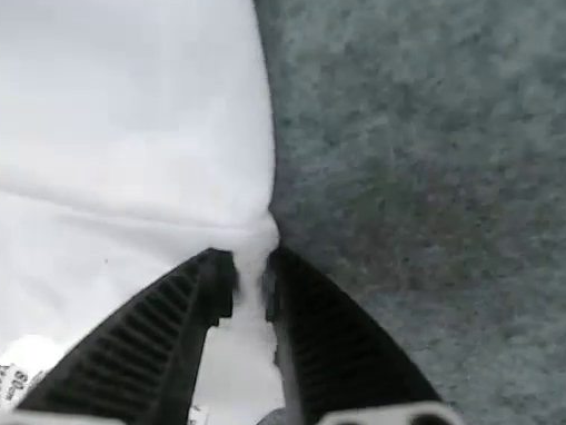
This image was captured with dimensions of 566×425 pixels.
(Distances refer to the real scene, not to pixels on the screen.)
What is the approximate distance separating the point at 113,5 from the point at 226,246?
0.056 meters

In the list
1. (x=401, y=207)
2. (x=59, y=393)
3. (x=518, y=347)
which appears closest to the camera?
(x=59, y=393)

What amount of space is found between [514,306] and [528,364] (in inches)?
0.89

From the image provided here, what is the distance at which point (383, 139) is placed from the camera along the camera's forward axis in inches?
3.73

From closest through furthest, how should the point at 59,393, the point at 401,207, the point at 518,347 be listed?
1. the point at 59,393
2. the point at 401,207
3. the point at 518,347

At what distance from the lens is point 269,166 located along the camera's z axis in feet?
0.332

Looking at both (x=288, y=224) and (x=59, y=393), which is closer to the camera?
(x=59, y=393)

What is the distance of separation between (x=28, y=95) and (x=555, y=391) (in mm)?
145

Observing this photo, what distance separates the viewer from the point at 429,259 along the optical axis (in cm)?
11.3

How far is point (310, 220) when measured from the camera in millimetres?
110

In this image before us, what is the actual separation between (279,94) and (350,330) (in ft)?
0.154

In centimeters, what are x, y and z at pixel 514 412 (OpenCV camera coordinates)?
(6.4, 5.5, 14.6)

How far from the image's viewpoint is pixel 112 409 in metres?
0.081

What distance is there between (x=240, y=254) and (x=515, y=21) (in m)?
0.071

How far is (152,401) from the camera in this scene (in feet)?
0.275

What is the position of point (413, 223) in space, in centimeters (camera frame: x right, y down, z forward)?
(2.7, 0.2, 10.7)

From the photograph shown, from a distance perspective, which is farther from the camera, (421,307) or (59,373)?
(421,307)

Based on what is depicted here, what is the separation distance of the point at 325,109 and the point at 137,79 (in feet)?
0.116

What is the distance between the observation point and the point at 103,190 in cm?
11.0

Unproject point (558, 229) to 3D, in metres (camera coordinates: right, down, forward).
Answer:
(0.054, 0.003, 0.103)

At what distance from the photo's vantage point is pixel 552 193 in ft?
0.320

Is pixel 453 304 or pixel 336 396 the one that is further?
pixel 453 304

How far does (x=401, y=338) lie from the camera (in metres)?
0.131
